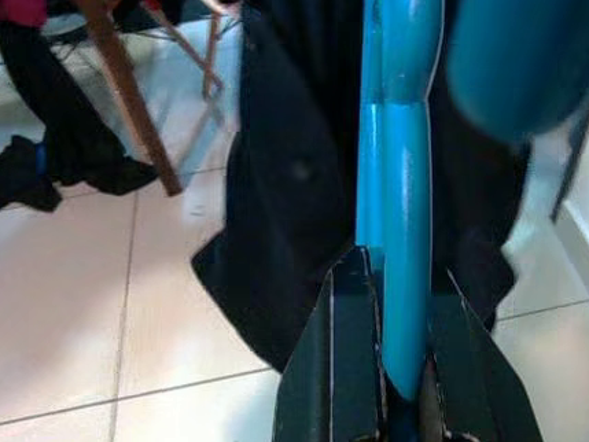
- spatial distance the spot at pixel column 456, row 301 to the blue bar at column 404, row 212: 2cm.
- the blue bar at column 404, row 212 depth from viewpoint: 7cm.
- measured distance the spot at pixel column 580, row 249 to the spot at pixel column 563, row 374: 24cm.
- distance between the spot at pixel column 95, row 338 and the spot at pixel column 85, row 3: 61cm.
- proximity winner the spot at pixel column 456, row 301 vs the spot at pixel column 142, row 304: The spot at pixel column 456, row 301.
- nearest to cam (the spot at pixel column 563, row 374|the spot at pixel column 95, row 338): The spot at pixel column 563, row 374.
